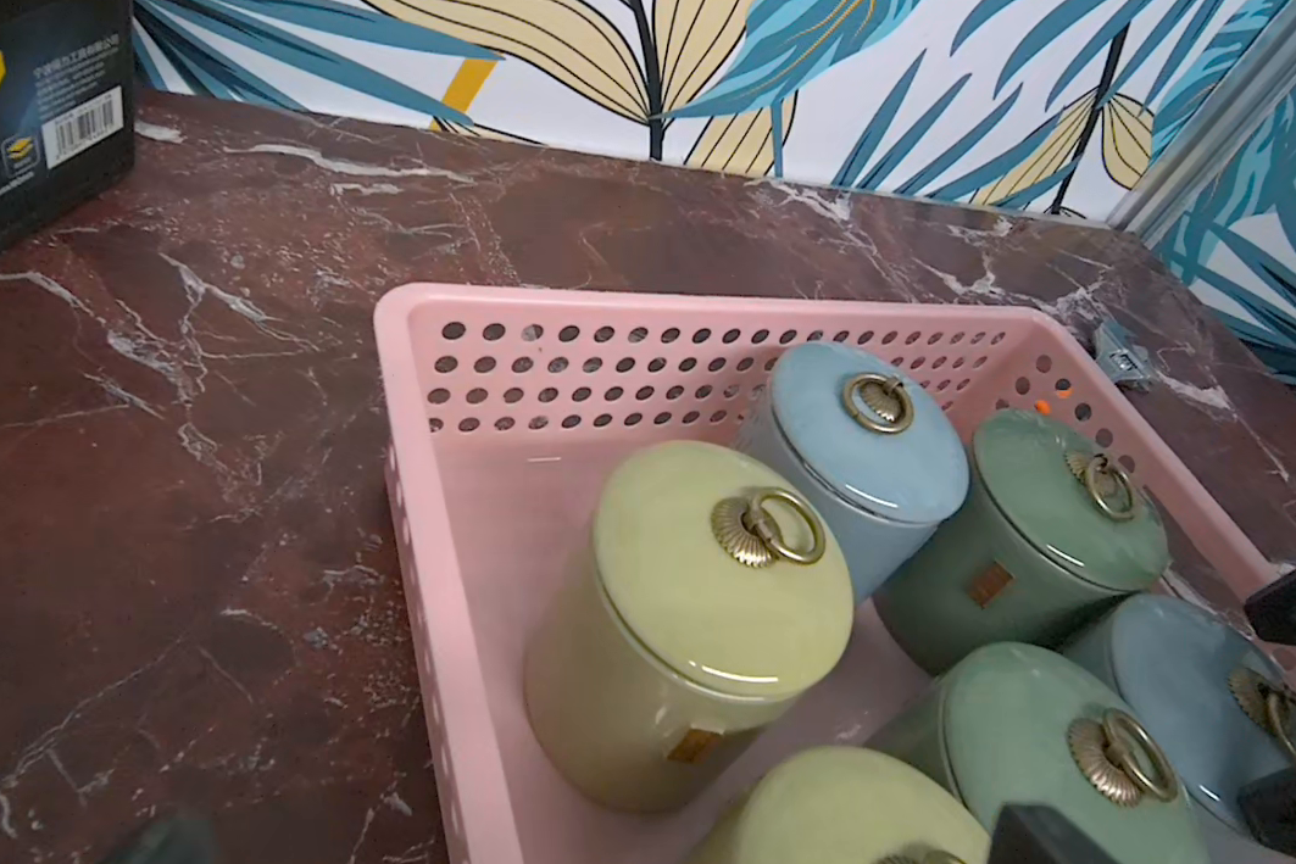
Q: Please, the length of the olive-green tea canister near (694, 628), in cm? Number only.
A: 11.2
